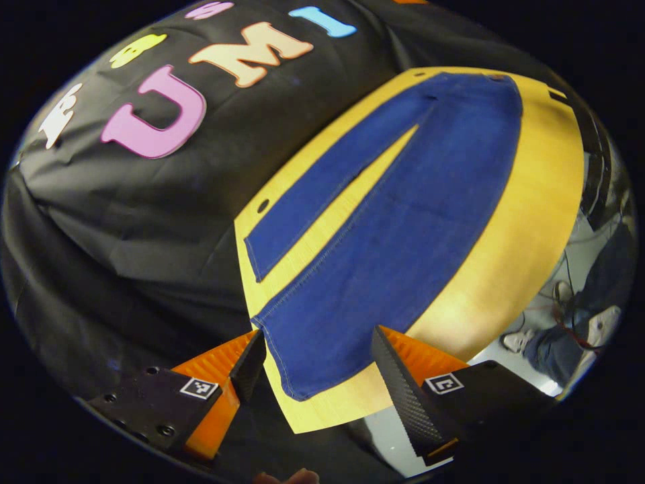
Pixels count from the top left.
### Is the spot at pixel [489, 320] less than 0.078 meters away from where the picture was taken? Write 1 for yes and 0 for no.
0

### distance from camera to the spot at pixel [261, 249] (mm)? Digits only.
508

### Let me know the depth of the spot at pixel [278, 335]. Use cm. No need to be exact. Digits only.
31

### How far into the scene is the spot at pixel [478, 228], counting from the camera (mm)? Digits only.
204

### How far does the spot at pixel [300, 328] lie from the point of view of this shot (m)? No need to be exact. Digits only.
0.30

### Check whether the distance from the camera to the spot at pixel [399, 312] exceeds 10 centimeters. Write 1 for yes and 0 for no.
1

